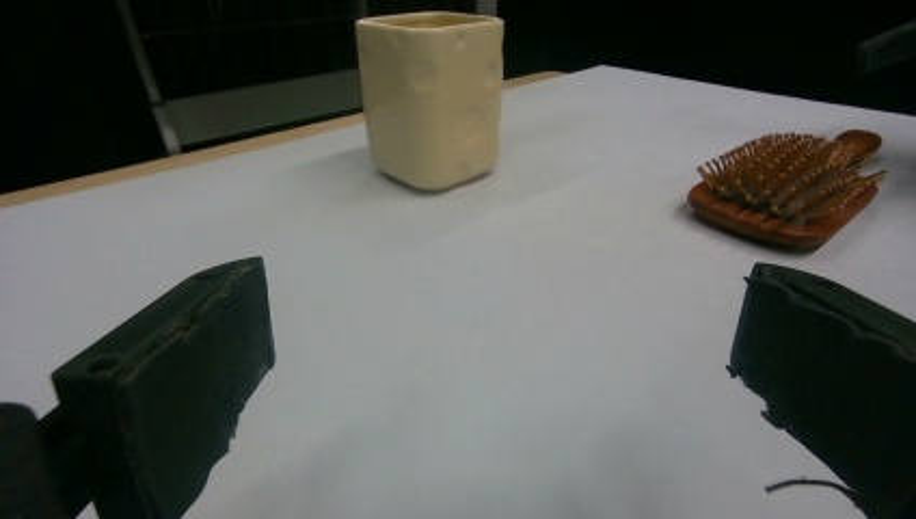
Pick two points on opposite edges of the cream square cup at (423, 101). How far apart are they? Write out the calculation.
True span ≈ 10.0 cm
Endpoints: (361, 101), (500, 101)
Span in pixels = 500 - 361 = 139 px
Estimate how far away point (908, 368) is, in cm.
6.2
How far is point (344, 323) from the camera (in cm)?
22.4
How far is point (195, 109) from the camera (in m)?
1.529
